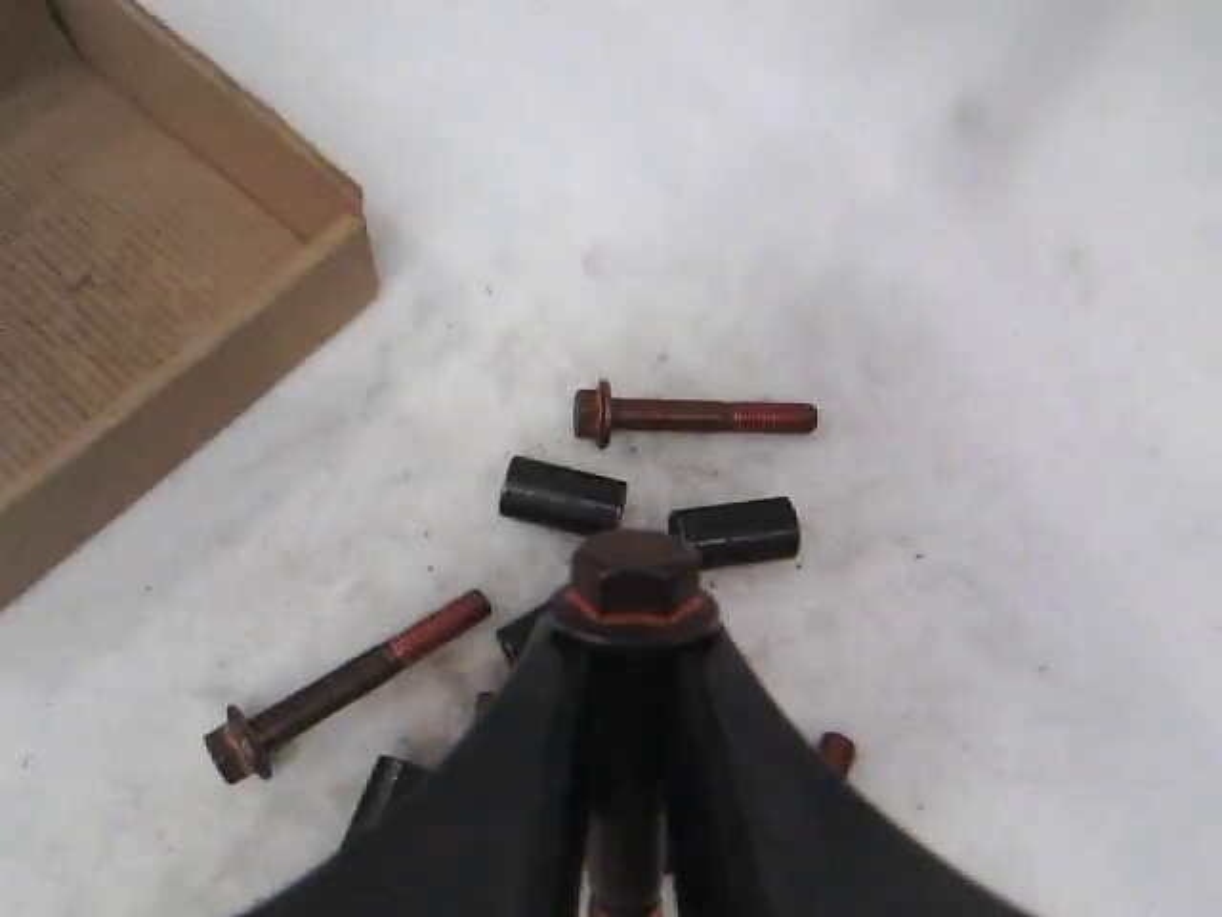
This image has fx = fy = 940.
Is the short black cylindrical sleeves near (x=560, y=495) a place that the rusty-red hexagonal-head metal bolt near (x=634, y=574) reaches by moving closer to the camera or farther from the camera? farther
In the photo, does the rusty-red hexagonal-head metal bolt near (x=634, y=574) lie right or left of the brown cardboard box near (x=191, y=409)? right
if the fingers only open to 35 mm, is the short black cylindrical sleeves near (x=560, y=495) too wide for them? nope
Image-space vertical direction needed to move the brown cardboard box near (x=191, y=409) onto the rusty-red hexagonal-head metal bolt near (x=634, y=574): up or down? down
What is the camera-frame offset (left/right, up/down, forward/back) of the brown cardboard box near (x=191, y=409) relative to the short black cylindrical sleeves near (x=560, y=495)? No need to be exact. left: 101 mm, up: 25 mm and back: 14 mm
